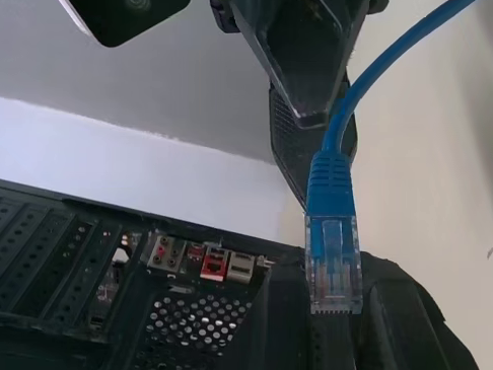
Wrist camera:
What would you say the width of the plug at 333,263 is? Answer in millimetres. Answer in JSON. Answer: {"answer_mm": 11}
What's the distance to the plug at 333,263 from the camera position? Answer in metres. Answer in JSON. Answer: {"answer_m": 0.081}
